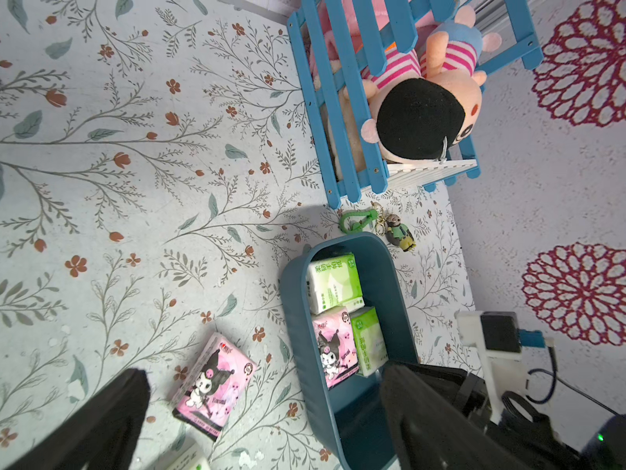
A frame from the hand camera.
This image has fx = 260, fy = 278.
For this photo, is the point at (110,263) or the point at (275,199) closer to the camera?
the point at (110,263)
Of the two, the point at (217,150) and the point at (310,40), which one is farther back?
the point at (310,40)
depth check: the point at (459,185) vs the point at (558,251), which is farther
the point at (459,185)
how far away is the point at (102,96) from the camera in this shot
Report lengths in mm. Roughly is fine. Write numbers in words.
two hundred forty-three millimetres
